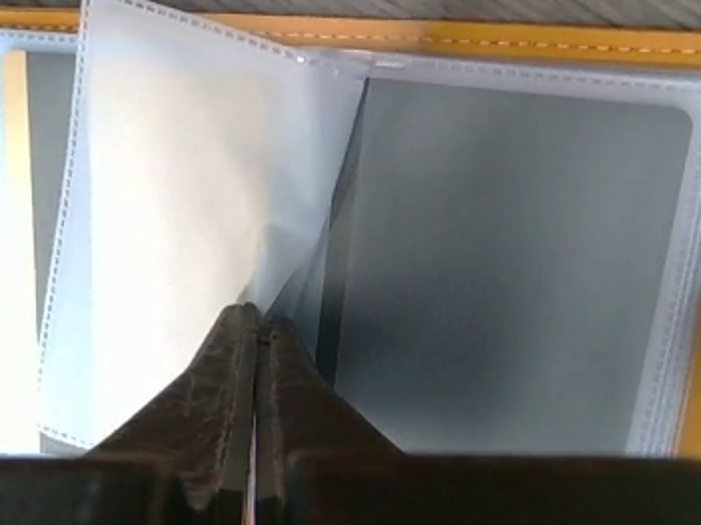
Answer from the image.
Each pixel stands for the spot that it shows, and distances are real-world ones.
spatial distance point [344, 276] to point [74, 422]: 6.8 cm
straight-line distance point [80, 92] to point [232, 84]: 3.0 cm
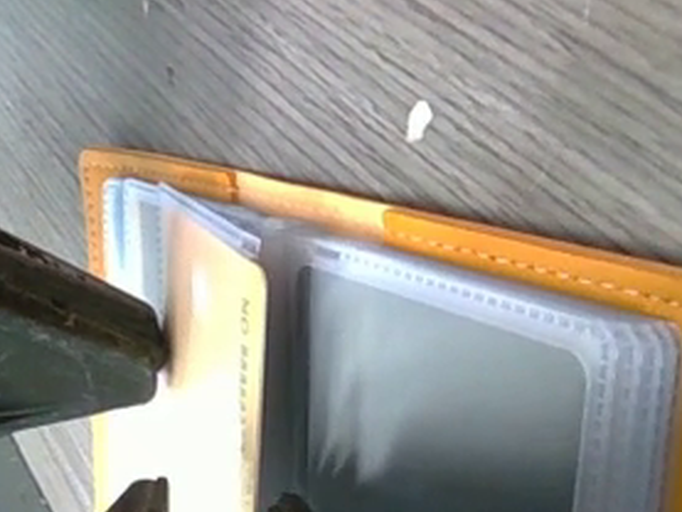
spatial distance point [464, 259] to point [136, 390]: 7.8 cm
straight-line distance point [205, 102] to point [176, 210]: 2.0 cm
